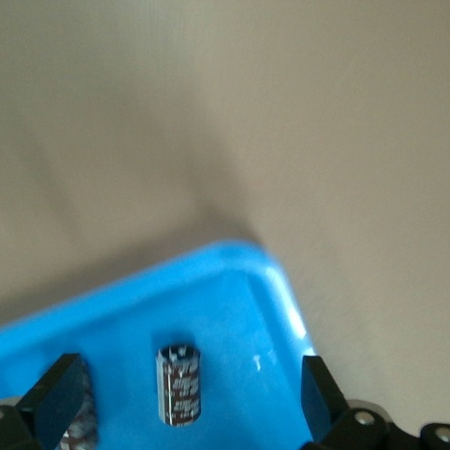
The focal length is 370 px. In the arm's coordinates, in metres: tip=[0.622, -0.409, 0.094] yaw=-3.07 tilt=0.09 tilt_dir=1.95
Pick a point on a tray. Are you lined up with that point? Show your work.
Tray: pixel (232, 288)
Where the gripper would land: (197, 299)
Gap right in the picture: about 0.025 m
Gap up in the picture: about 0.007 m
Picture right, in the arm's axes = (cos(yaw), sin(yaw)) = (cos(-3.07), sin(-3.07)) = (-0.997, -0.072)
Picture up, in the arm's axes = (-sin(yaw), cos(yaw)) = (0.072, -0.997)
Move = gap right * picture right + gap up * picture up = 0.025 * (-0.997, -0.072) + 0.007 * (0.072, -0.997) = (-0.024, -0.009) m
Target = tip + move = (0.622, -0.409) + (-0.024, -0.009) = (0.598, -0.418) m
Length of the move = sqrt((-0.024)^2 + (-0.009)^2) = 0.026 m
Lined up (within 0.02 m)? 0.026 >= 0.02, so no
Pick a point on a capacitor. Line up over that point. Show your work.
Capacitor: pixel (180, 385)
Where the gripper would land: (197, 299)
Gap right in the picture: about -0.012 m
Gap up in the picture: about -0.051 m
Picture right, in the arm's axes = (cos(yaw), sin(yaw)) = (cos(-3.07), sin(-3.07)) = (-0.997, -0.072)
Picture up, in the arm's axes = (-sin(yaw), cos(yaw)) = (0.072, -0.997)
Move = gap right * picture right + gap up * picture up = -0.012 * (-0.997, -0.072) + (-0.051) * (0.072, -0.997) = (0.008, 0.052) m
Target = tip + move = (0.622, -0.409) + (0.008, 0.052) = (0.630, -0.357) m
Length of the move = sqrt(0.008^2 + 0.052^2) = 0.053 m
Lined up already (within 0.02 m)? 0.053 >= 0.02, so no
